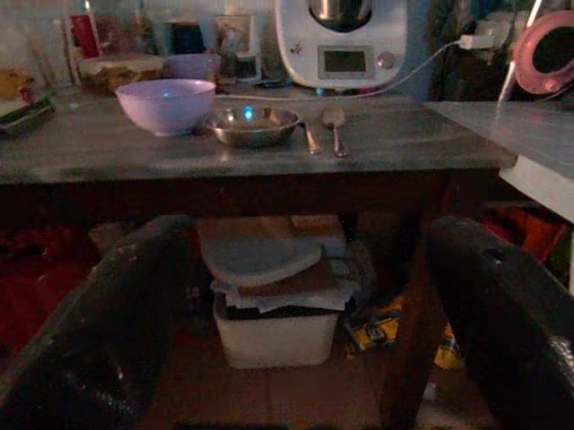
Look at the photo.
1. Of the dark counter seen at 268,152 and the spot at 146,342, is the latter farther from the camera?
No
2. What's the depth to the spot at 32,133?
Roughly 54.1 cm
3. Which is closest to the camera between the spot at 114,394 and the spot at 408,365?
The spot at 114,394
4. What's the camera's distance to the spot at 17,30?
Roughly 73.3 cm
